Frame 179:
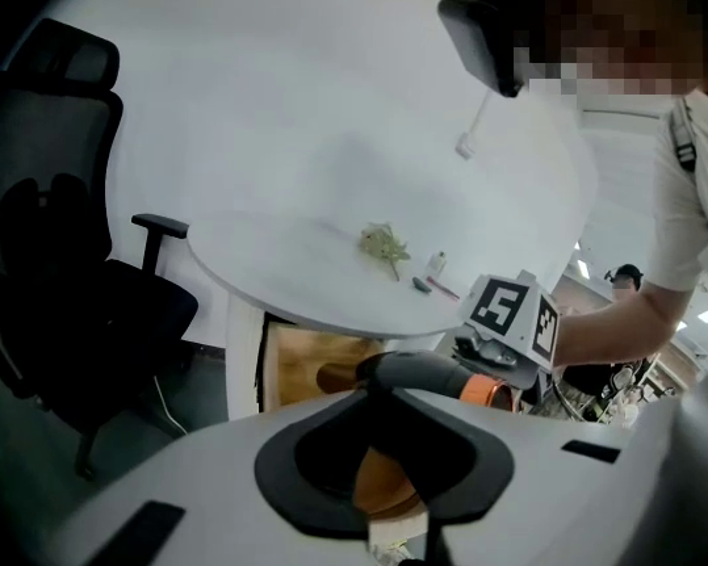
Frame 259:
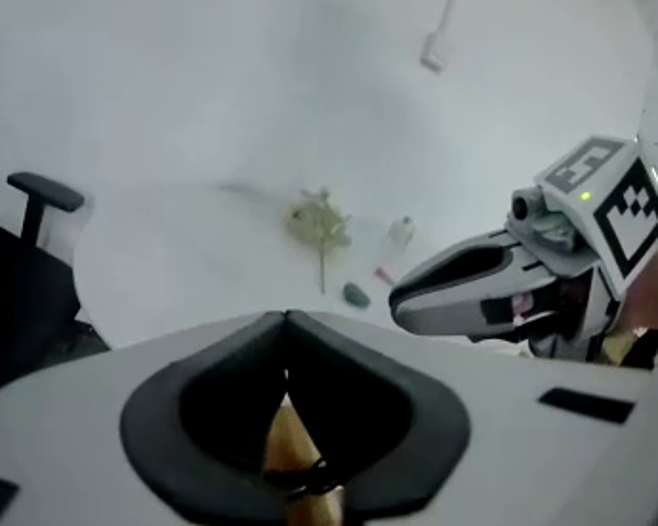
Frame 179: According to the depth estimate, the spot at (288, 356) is 0.391 m from the camera.
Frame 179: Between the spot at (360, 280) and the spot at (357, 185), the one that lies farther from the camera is the spot at (357, 185).
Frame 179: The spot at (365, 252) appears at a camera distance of 0.565 m.
